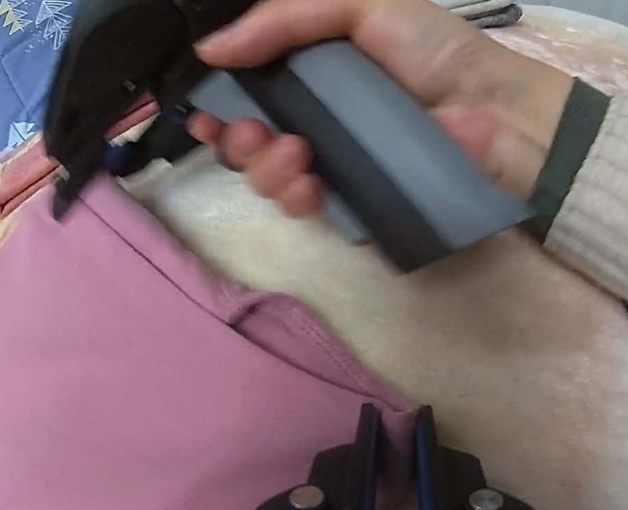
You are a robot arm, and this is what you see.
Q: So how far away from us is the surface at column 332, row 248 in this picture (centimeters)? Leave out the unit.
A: 16.5
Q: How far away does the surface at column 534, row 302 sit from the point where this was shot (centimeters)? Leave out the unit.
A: 13.1
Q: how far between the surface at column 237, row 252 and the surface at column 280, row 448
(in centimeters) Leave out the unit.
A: 8.5
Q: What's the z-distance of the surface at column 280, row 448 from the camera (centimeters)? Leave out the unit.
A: 11.2
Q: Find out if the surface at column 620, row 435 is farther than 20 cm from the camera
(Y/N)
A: N
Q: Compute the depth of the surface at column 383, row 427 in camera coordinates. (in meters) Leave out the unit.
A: 0.108
